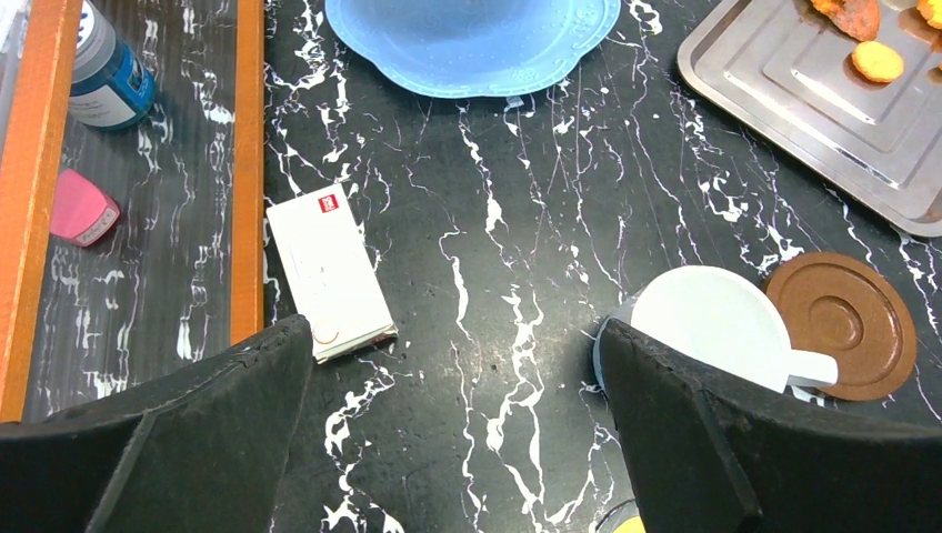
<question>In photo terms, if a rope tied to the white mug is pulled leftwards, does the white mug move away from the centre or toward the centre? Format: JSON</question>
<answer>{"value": "toward the centre"}</answer>
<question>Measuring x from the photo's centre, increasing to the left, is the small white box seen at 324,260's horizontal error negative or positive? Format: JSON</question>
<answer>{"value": "positive"}</answer>
